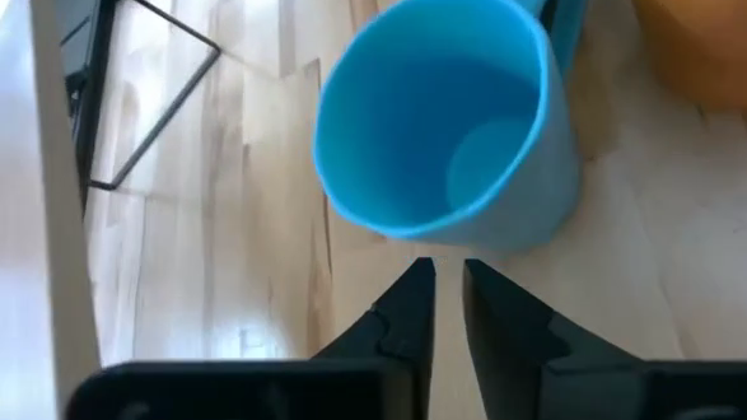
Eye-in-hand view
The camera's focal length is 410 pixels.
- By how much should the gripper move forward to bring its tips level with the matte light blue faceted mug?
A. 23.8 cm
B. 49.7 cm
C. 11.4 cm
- C
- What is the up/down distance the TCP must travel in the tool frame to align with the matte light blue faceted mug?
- up by 0.4 cm
